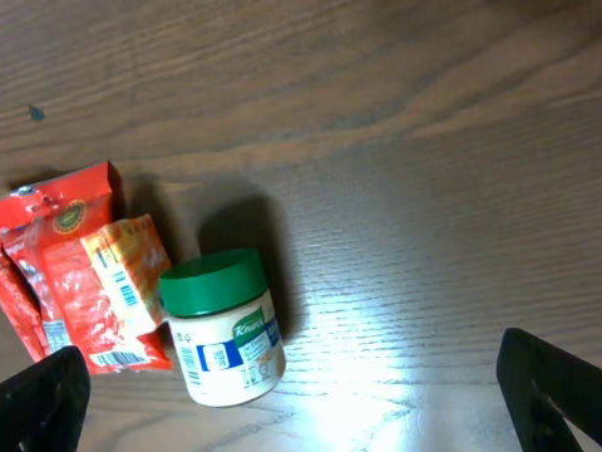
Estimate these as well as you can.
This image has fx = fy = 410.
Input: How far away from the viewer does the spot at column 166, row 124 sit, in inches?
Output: about 11.1 in
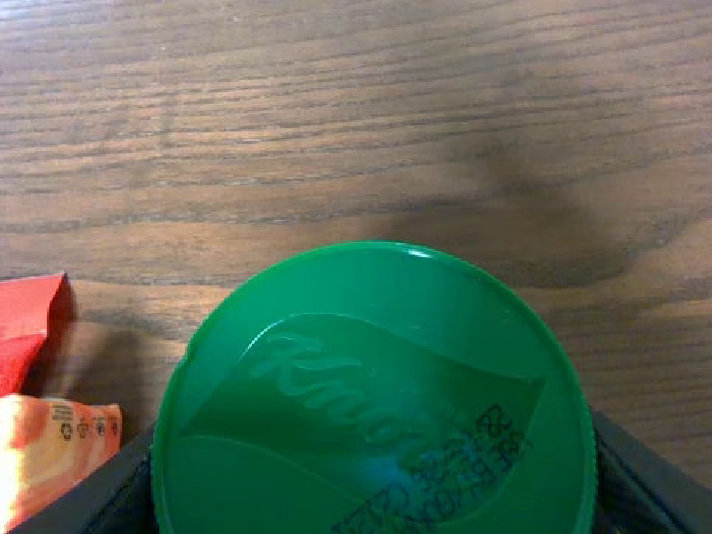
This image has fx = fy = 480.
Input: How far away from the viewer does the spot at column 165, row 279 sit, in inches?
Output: about 6.9 in
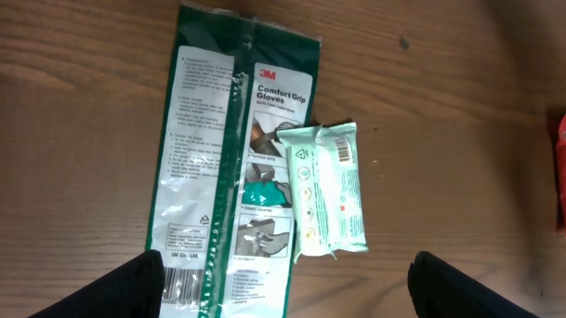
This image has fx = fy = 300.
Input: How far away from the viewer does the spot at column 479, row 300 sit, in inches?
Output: about 2.5 in
